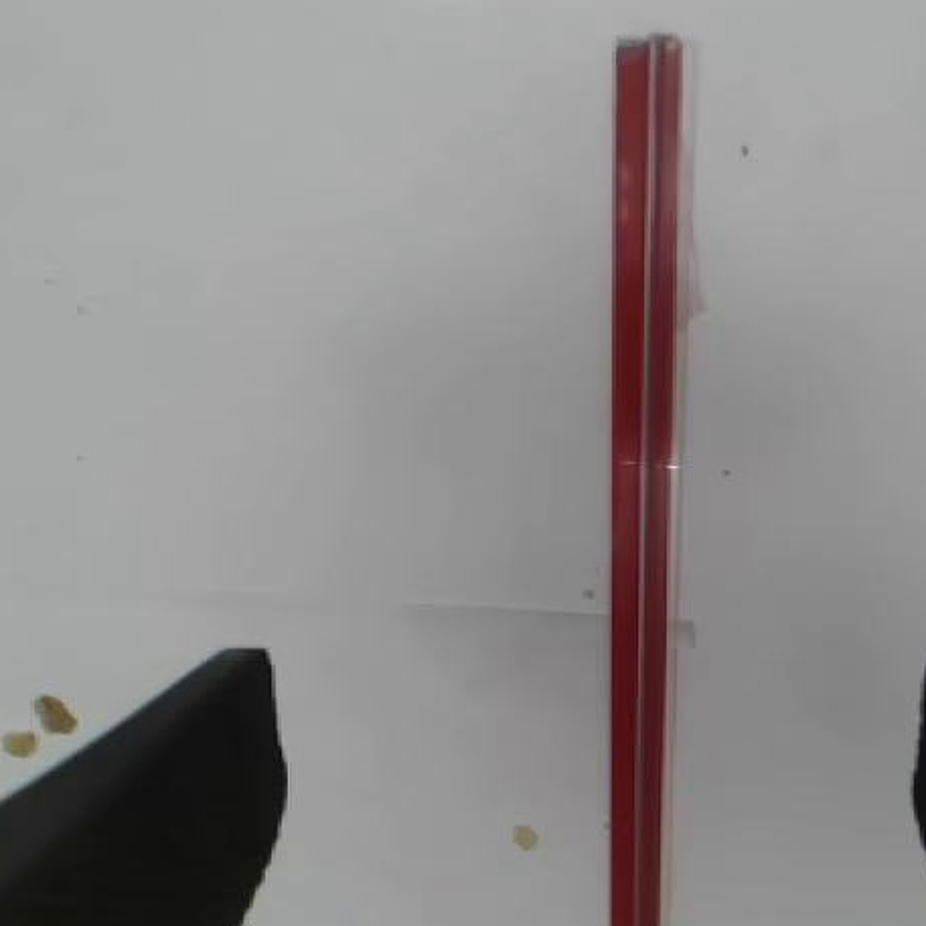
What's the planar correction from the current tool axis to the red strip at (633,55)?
Move 0.006m to the right and 0.075m up.
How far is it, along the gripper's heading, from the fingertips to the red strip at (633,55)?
Looks like 0.070m.
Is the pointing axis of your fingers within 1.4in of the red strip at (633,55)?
no
